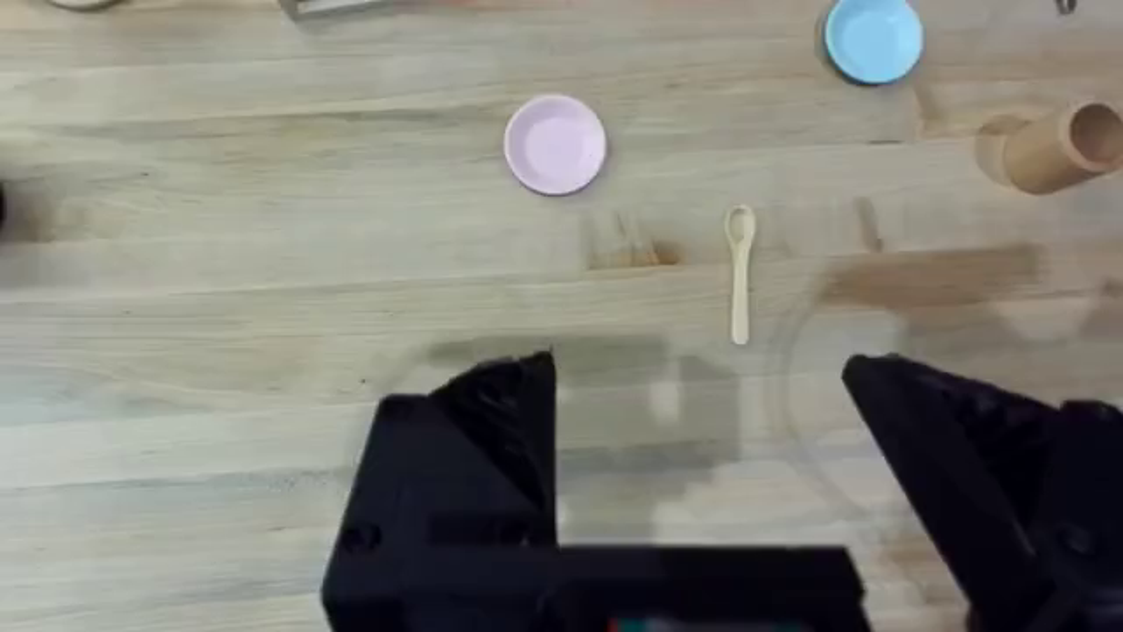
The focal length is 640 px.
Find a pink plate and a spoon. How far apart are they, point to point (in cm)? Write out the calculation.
Pink plate: at (555, 143), depth ≈ 50.2 cm
Spoon: at (743, 218), depth ≈ 50.8 cm
Difference across the image ≈ 16.0 cm
Depth difference = 50.8 − 50.2 = 0.6 cm
Total distance = √(difference across the image² + depth difference²) = √(16.0² + 0.6²) = 16.0 cm
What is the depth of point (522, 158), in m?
0.498
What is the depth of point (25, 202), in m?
0.488
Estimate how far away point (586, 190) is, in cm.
50.6
